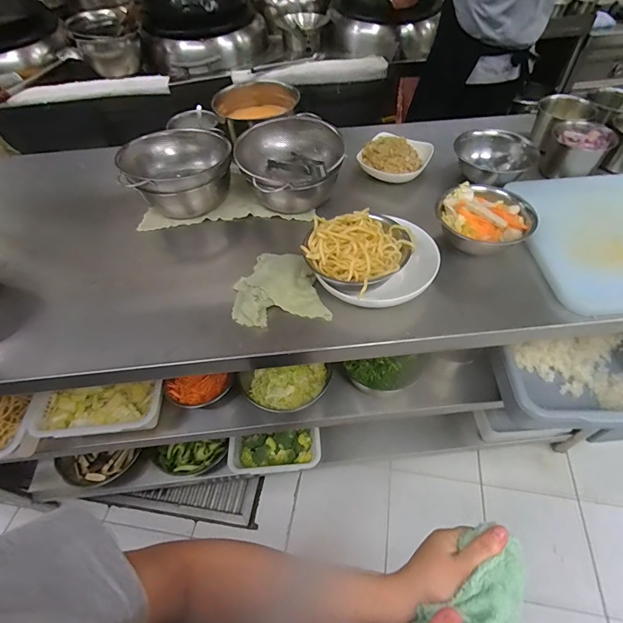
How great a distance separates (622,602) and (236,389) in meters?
1.343

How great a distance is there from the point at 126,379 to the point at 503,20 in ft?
4.574

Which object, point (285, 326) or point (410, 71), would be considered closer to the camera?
point (285, 326)

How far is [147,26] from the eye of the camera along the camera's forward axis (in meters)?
1.534

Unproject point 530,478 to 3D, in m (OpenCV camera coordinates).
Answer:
(0.752, 0.576, 1.233)

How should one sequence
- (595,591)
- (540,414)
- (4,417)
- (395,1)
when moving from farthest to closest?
(395,1) > (595,591) > (4,417) > (540,414)

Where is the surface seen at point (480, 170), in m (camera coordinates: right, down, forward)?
(0.370, -0.308, 0.808)

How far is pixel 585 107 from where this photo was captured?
0.860 meters

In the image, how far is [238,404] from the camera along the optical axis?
93.5 cm

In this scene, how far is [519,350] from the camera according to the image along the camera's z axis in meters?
0.920

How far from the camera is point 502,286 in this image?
2.215 feet

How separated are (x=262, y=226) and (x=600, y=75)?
1999mm

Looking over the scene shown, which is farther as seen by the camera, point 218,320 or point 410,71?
point 410,71

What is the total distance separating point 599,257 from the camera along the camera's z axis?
0.676 metres

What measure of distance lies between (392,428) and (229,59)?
1.698 m

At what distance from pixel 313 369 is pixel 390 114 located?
4.149 feet

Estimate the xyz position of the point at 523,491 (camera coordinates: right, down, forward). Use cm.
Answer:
(72.1, 61.1, 122.0)

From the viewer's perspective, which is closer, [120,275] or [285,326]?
[285,326]

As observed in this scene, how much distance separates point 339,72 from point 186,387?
4.339ft

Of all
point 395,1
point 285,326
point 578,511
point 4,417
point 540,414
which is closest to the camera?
point 285,326

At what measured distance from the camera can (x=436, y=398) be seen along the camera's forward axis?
94.8cm

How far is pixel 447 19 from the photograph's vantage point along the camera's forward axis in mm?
1216

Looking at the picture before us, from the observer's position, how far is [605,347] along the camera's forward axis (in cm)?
93.3
